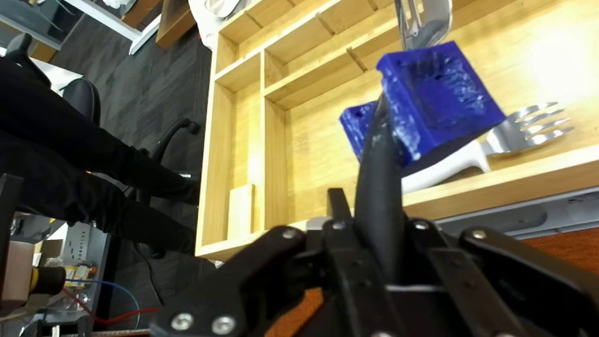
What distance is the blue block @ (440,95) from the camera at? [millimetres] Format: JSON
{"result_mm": 146}
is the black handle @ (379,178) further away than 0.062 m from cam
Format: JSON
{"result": true}
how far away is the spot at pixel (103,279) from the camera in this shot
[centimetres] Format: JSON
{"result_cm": 175.9}
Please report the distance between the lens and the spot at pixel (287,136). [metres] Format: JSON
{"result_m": 0.341}
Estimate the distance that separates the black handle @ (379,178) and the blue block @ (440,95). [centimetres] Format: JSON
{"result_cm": 4.5}
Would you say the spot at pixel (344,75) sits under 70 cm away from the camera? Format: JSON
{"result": true}
